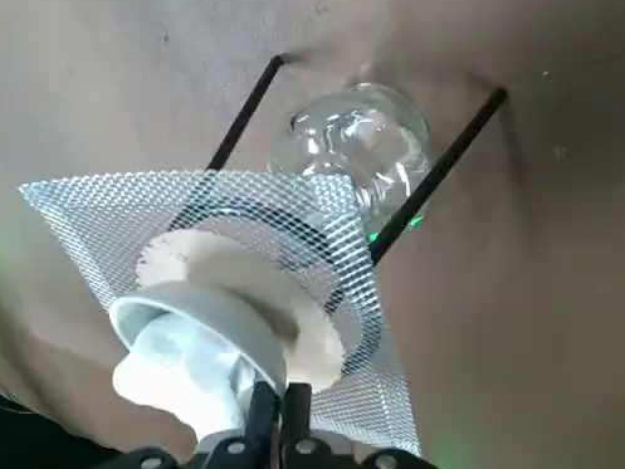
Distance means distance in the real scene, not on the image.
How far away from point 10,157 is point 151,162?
0.155 metres

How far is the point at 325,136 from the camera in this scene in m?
0.225

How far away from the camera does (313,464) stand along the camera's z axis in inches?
3.97

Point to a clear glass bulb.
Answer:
[348,151]

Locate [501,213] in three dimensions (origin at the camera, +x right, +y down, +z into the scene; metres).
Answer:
(0.097, -0.011, 0.250)

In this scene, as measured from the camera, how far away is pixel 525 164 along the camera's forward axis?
22.9cm

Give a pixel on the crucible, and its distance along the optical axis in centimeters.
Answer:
[215, 333], 14.0 centimeters

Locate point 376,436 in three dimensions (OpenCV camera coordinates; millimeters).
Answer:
(25, 79, 190)

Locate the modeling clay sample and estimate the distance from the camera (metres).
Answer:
(160, 371), 0.150 metres

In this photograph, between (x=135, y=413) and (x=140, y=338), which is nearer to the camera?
(x=140, y=338)

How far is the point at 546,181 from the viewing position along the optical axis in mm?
230

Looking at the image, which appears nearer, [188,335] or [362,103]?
[188,335]

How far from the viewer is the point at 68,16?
0.285 metres

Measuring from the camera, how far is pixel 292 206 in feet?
0.436

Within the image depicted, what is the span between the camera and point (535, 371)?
0.309 meters

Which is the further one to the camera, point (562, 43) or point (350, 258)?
point (562, 43)

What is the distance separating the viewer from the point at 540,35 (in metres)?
0.193

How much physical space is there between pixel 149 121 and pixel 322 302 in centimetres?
21.3

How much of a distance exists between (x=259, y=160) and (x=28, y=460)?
0.805 m

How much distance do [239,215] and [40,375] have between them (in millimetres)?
727
